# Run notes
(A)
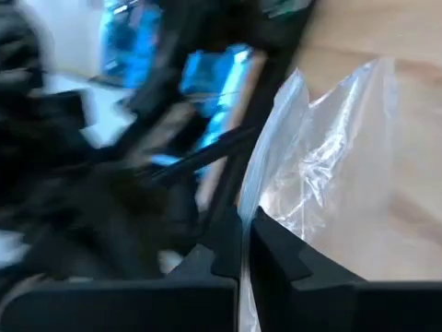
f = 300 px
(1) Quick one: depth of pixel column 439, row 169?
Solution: 19.2 cm, roughly.
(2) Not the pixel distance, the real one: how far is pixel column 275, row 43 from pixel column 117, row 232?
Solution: Estimated: 33.8 cm.
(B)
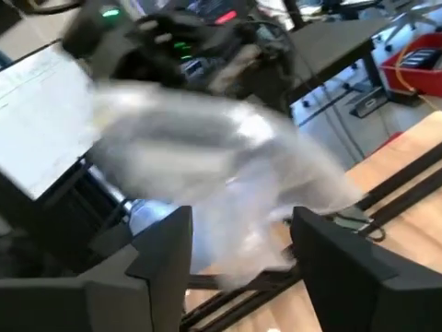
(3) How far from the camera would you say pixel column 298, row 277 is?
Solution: 58.0 cm or so.
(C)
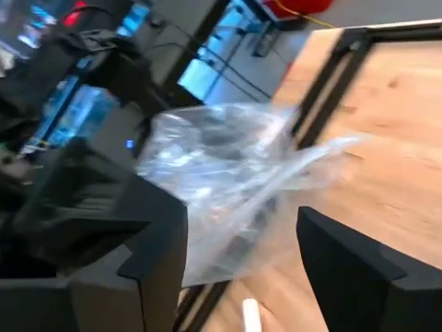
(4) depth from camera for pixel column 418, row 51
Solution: 51.9 cm or so.
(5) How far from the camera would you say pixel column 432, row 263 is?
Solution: The depth is 37.3 cm.
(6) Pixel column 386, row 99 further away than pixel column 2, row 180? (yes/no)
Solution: yes
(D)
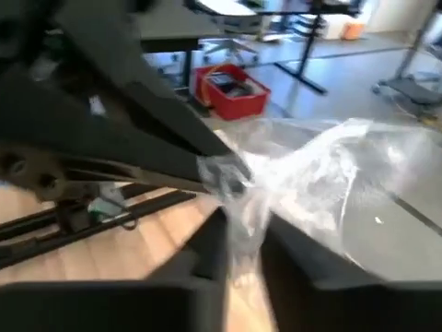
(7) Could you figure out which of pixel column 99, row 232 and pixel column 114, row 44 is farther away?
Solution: Pixel column 99, row 232 sits farther back.
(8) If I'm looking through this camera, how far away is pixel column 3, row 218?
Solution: Somewhere near 50.3 cm.
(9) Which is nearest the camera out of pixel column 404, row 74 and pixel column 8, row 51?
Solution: Pixel column 8, row 51, it seems.
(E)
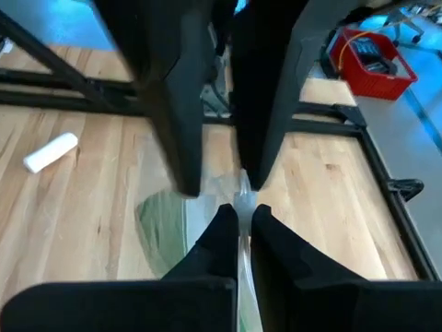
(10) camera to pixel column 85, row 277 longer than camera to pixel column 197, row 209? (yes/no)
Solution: no
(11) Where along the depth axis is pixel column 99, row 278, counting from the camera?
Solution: The depth is 36.6 cm.
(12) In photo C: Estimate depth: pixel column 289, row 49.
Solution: It's about 214.2 cm away.
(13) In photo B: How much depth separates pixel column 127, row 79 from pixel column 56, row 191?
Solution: Close to 213.0 cm.
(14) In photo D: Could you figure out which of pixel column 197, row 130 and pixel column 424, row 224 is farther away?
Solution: I'd go with pixel column 424, row 224.
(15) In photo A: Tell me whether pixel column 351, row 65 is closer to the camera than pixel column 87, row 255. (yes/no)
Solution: no
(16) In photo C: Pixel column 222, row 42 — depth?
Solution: 296.1 cm or so.
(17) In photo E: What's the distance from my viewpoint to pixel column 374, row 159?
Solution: Roughly 58.2 cm.
